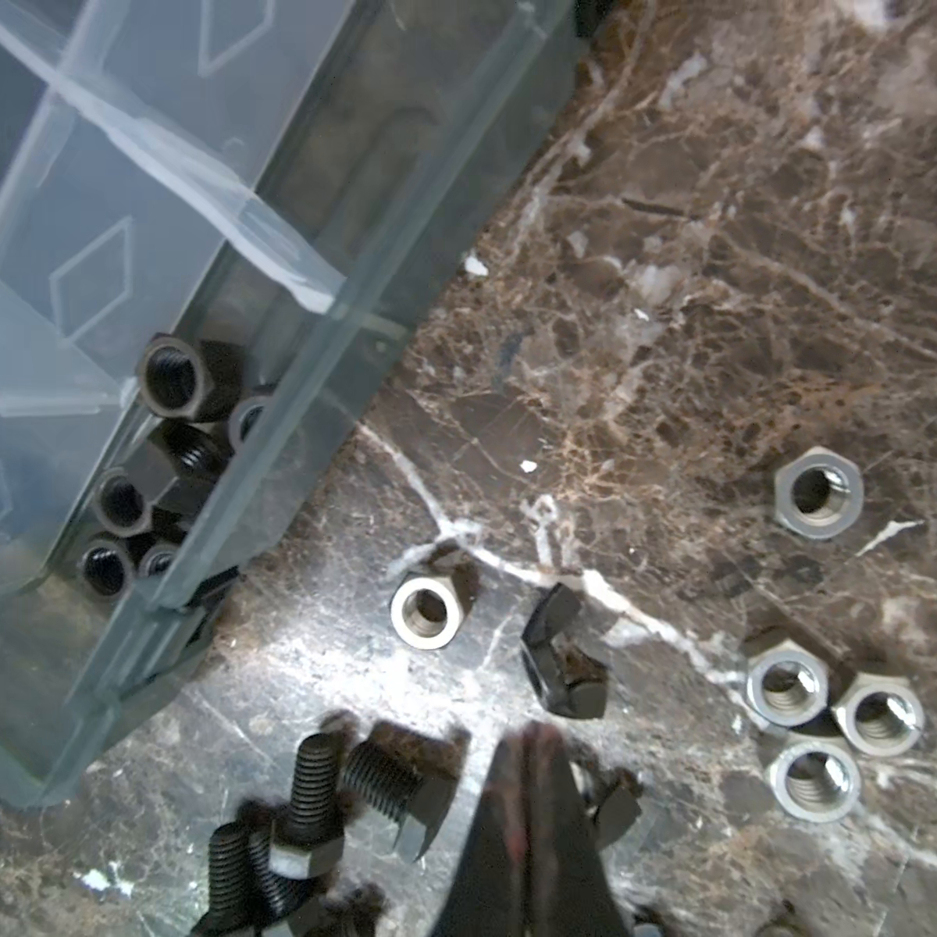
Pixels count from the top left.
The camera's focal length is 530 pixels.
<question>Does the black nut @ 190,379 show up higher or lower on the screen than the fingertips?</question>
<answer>higher</answer>
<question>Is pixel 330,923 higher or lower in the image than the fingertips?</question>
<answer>lower</answer>
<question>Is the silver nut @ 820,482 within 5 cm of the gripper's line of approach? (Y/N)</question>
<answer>N</answer>
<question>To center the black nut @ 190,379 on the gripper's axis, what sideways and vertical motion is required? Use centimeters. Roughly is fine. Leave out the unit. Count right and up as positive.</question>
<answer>[-10, 4]</answer>
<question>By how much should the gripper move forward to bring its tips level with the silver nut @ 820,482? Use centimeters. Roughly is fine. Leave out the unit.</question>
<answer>7</answer>
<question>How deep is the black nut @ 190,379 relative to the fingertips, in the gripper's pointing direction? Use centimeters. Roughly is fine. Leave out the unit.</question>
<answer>9</answer>
